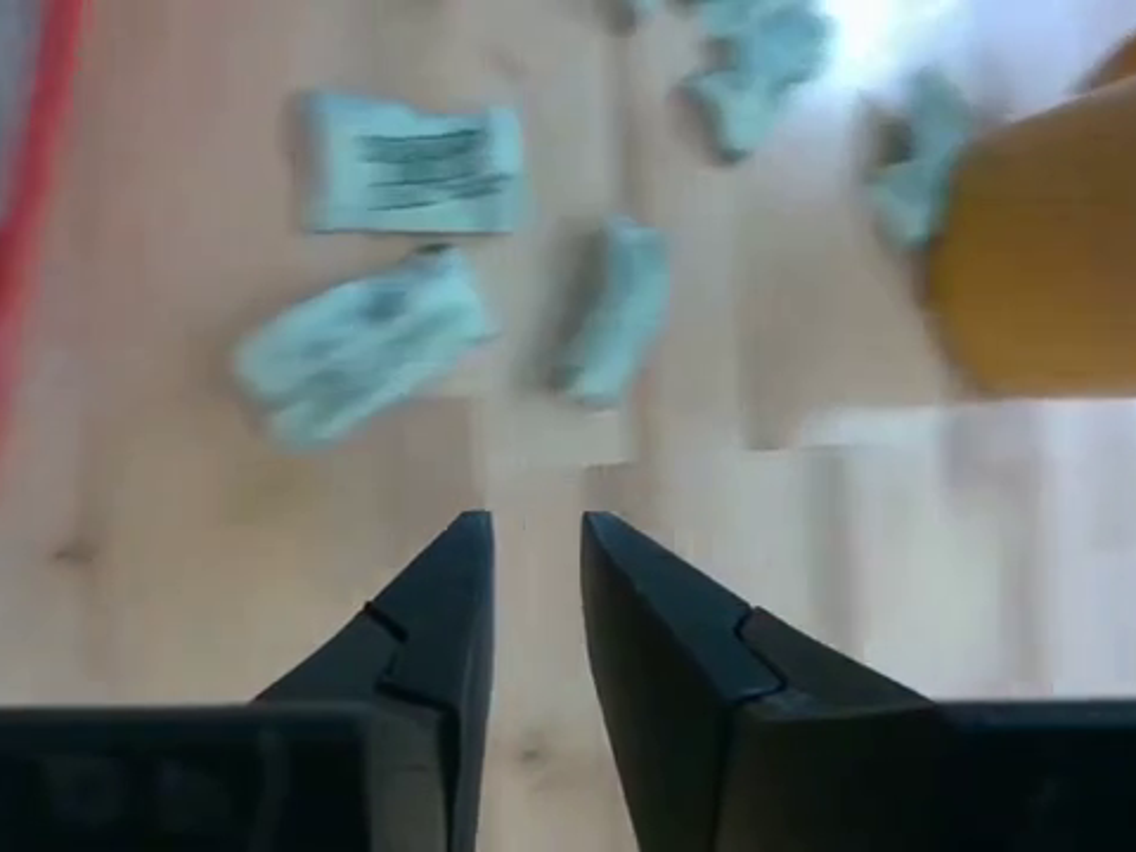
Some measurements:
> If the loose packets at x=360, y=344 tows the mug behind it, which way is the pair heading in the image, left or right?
left
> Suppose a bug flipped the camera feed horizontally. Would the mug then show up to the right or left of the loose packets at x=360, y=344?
left
